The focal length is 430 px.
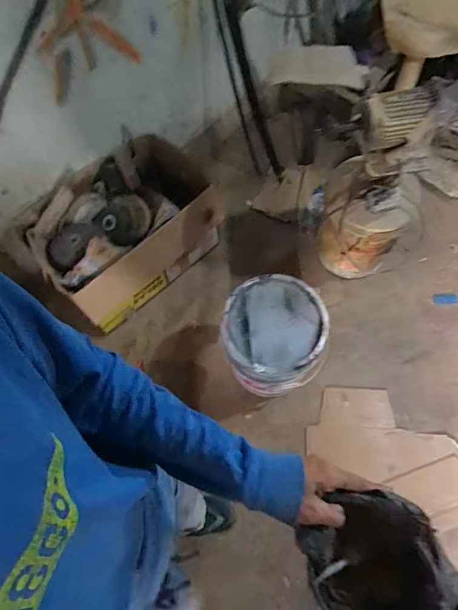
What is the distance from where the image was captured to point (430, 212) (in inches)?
71.00

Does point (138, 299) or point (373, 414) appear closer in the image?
point (373, 414)

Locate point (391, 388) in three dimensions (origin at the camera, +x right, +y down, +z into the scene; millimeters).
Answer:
(565, 293, 1504)

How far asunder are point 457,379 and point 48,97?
161.8 cm

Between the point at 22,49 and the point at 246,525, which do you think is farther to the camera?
the point at 246,525

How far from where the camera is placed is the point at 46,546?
10.46 inches

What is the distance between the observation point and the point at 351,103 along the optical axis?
1764 millimetres

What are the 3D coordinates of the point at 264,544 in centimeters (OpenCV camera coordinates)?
(10.9, 74.0, 132.7)

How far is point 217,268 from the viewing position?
68.45 inches

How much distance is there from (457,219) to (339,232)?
70.2 centimetres

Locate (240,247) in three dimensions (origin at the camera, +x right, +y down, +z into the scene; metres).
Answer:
(0.046, -0.235, 1.766)

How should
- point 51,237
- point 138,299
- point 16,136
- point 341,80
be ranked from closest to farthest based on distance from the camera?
point 341,80 → point 16,136 → point 51,237 → point 138,299

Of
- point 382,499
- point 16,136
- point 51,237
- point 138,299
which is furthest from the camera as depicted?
point 138,299

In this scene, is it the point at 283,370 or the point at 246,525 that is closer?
the point at 283,370

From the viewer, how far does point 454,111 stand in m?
1.746

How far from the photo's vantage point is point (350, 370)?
1531mm

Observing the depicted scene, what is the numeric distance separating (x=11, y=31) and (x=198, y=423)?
1.147 metres

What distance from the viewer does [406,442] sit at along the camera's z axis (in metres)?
1.433

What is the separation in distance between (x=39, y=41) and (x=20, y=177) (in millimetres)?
389

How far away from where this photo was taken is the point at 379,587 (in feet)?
1.486

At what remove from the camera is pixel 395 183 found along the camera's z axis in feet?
4.028

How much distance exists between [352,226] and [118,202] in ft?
2.571

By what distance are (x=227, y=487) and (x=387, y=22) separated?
192.0 centimetres
